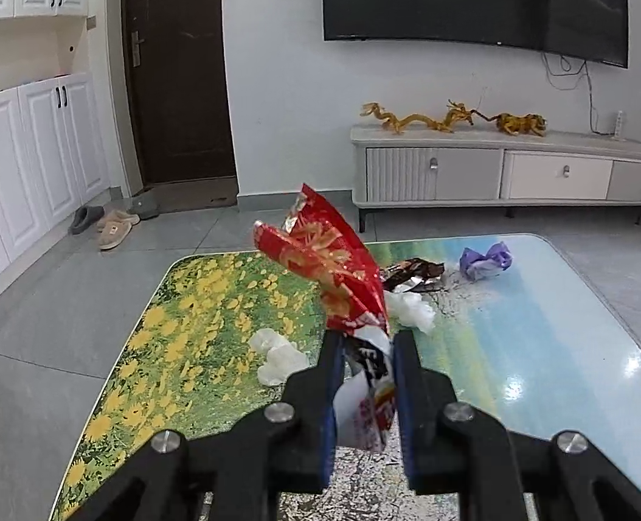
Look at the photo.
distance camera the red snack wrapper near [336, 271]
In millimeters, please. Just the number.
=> 128
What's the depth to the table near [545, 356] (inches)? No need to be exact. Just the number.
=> 13
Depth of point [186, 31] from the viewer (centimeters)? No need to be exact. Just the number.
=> 202
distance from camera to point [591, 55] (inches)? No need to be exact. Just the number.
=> 50
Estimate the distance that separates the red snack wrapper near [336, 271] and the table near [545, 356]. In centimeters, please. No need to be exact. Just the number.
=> 31
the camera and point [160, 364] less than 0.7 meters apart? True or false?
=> true
